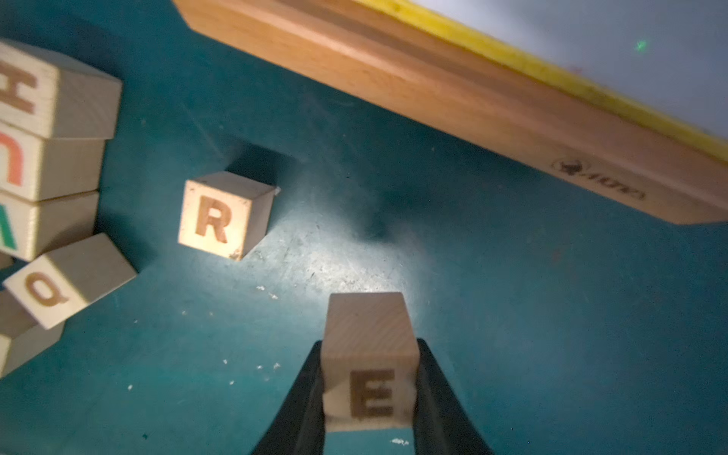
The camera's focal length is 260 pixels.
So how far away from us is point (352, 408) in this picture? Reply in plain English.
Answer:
By my estimate, point (352, 408) is 8.4 cm from the camera.
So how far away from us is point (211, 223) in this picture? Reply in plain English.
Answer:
By my estimate, point (211, 223) is 11.7 cm from the camera.
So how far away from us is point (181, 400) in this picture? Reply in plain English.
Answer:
By my estimate, point (181, 400) is 17.9 cm from the camera.
